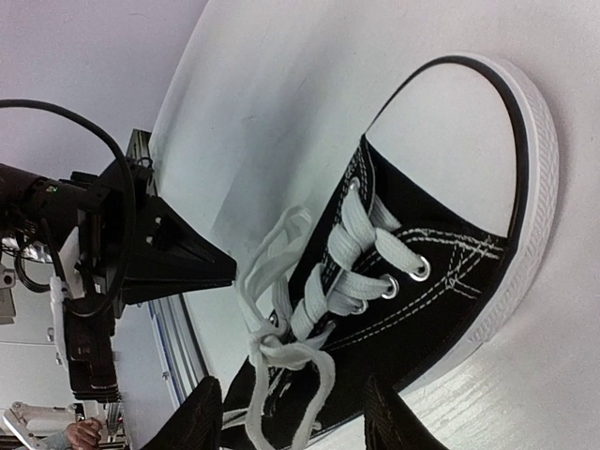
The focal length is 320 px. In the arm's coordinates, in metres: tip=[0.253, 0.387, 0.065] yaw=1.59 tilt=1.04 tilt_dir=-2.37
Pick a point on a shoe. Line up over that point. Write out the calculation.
Shoe: at (419, 260)
Where the gripper would land: (372, 366)
Gap right in the picture: about 0.027 m
Gap up in the picture: about 0.039 m
Picture right, in the arm's axes = (cos(yaw), sin(yaw)) = (cos(1.59), sin(1.59)) = (-0.019, 1.000)
Picture up, in the arm's axes = (-sin(yaw), cos(yaw)) = (-1.000, -0.019)
Move = gap right * picture right + gap up * picture up = 0.027 * (-0.019, 1.000) + 0.039 * (-1.000, -0.019) = (-0.040, 0.026) m
New position = tip + move = (0.253, 0.387) + (-0.040, 0.026) = (0.213, 0.413) m
Distance to move = sqrt((-0.040)^2 + 0.026^2) = 0.048 m
Lined up before moving (within 0.02 m)? 0.048 >= 0.02, so no
